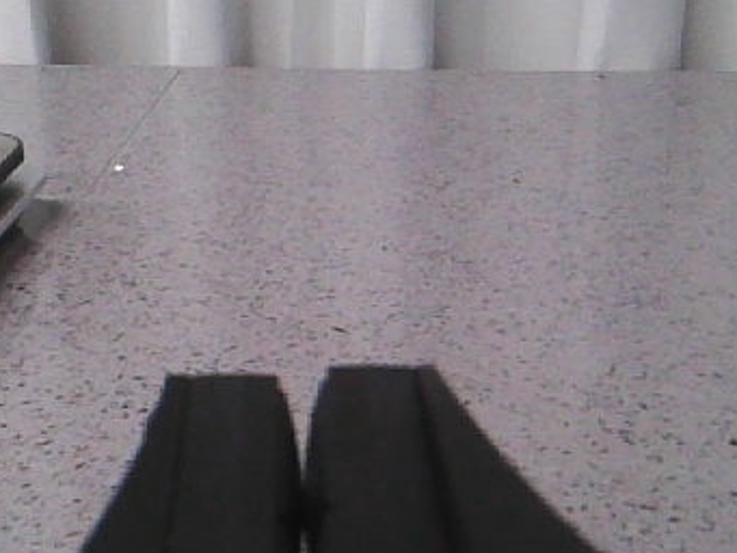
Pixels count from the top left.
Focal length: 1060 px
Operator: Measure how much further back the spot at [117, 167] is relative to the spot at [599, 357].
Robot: 15.6cm
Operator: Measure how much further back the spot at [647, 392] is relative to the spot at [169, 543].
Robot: 28.0cm
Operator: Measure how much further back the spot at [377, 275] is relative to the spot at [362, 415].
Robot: 32.9cm
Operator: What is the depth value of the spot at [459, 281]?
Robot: 42.6cm
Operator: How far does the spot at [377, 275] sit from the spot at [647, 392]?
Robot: 11.6cm
